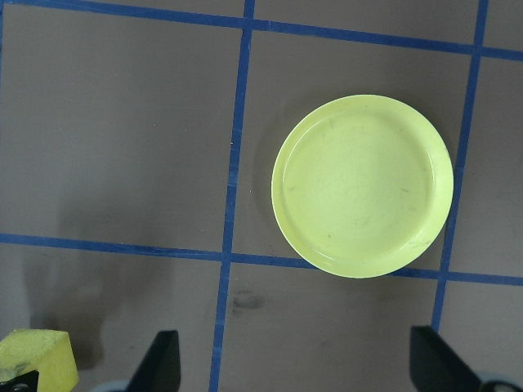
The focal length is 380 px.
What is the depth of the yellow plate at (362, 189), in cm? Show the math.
Physical size ≈ 18.5 cm
Edge pixels: (362, 95), (362, 277)
Size in pixels = 277 - 95 = 182 px
Depth = focal length · physical size / size in pixels = 380 · 18.5 / 182 = 38.6 cm
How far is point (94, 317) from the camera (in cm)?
40.1
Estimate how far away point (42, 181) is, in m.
0.38
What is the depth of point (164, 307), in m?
0.40
